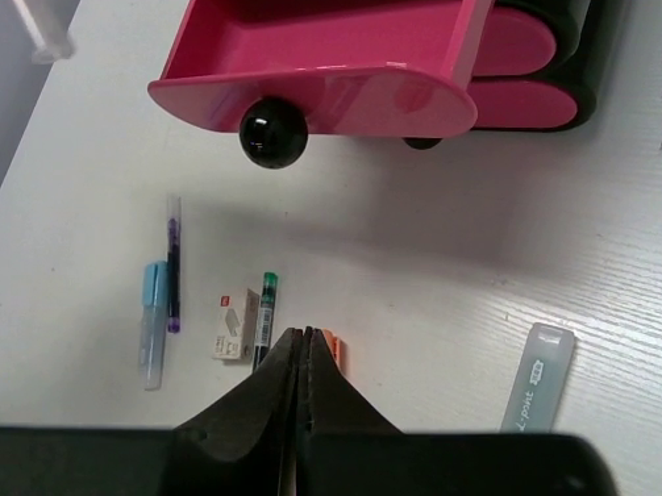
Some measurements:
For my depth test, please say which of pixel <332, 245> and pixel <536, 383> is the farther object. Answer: pixel <332, 245>
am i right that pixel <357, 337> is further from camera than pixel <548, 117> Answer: Yes.
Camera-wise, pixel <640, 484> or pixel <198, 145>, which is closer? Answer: pixel <640, 484>
